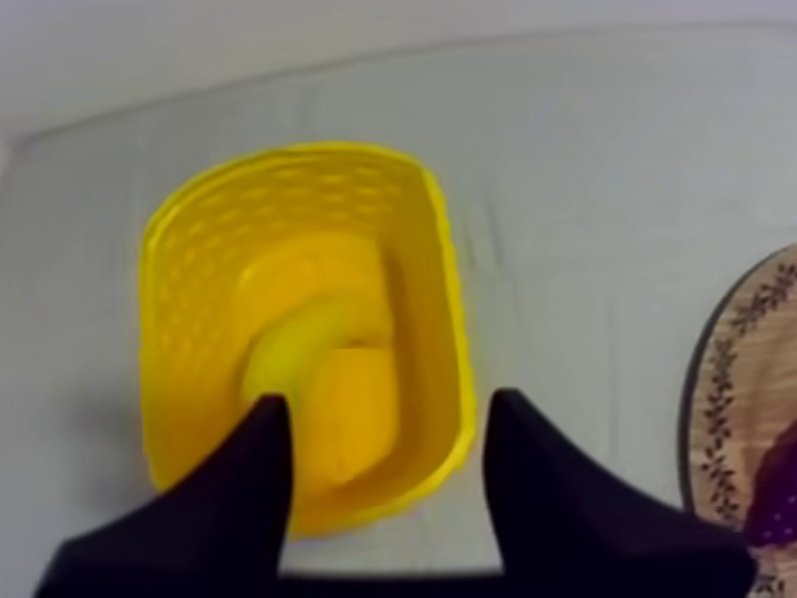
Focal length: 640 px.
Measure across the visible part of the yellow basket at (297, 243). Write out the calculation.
Actual span ≈ 23.6 cm
Opposite edges: (284, 147), (319, 532)
Span in pixels = √((319 − 284)² + (532 − 147)²) = 387 px
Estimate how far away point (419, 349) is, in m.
0.416
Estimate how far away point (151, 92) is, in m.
0.542
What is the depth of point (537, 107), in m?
0.511
